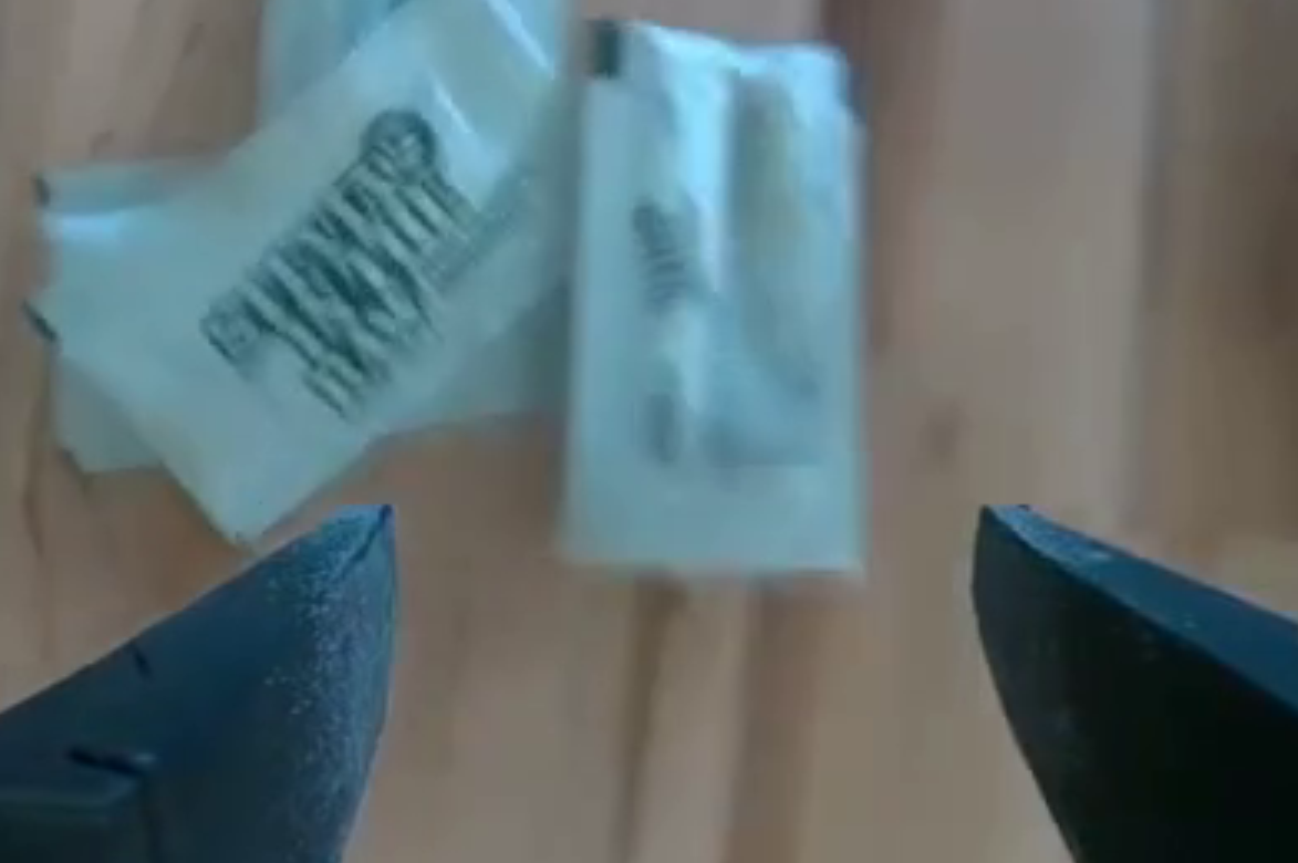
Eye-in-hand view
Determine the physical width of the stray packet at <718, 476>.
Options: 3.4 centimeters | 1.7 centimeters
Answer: 3.4 centimeters
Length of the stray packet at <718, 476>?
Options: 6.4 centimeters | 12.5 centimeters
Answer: 6.4 centimeters
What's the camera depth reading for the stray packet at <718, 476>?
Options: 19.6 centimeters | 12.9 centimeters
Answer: 12.9 centimeters
